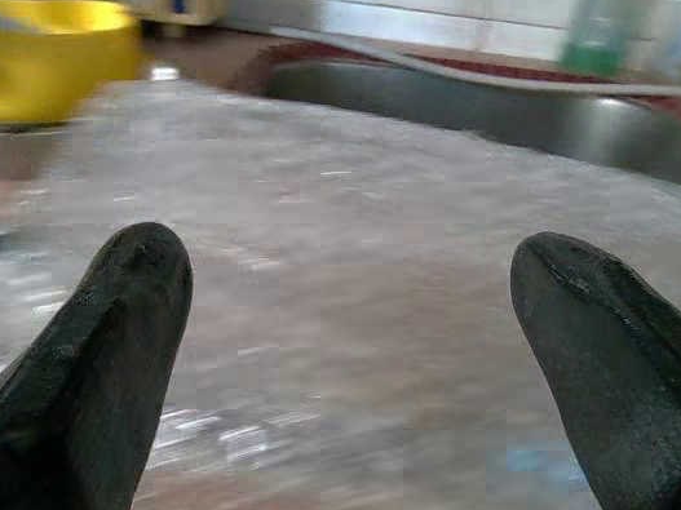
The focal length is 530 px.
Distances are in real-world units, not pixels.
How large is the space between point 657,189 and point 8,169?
29.1cm

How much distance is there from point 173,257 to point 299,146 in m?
0.13

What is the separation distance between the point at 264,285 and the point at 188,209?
4.6cm

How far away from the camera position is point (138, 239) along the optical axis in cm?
9.3

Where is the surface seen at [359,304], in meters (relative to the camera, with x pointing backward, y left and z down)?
(-0.150, -0.005, 0.014)

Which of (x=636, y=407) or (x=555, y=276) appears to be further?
(x=555, y=276)

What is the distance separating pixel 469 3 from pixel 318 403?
23.09 inches

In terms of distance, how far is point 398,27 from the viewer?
24.05 inches

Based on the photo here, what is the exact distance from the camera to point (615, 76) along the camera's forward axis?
1.895ft

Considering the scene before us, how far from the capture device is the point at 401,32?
0.61m

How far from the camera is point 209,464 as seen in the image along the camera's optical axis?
0.13m

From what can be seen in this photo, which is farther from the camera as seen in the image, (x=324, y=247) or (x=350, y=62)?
(x=350, y=62)

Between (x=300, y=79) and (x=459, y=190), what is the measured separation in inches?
14.97

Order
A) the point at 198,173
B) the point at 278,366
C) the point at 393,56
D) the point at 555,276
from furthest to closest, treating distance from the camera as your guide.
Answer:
1. the point at 393,56
2. the point at 198,173
3. the point at 278,366
4. the point at 555,276

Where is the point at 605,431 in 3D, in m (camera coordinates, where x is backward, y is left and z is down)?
(-0.075, -0.037, 0.025)

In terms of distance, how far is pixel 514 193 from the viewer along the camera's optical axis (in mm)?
211

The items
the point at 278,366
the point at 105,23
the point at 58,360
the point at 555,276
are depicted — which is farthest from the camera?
the point at 105,23

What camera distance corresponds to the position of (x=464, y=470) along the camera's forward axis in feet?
0.40

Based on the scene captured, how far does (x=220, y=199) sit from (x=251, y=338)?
64 mm

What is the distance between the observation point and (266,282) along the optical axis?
0.15m

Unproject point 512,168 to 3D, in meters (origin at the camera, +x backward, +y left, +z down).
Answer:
(-0.229, -0.075, -0.038)

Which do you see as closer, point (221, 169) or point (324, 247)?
point (324, 247)

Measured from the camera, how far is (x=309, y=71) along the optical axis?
544mm
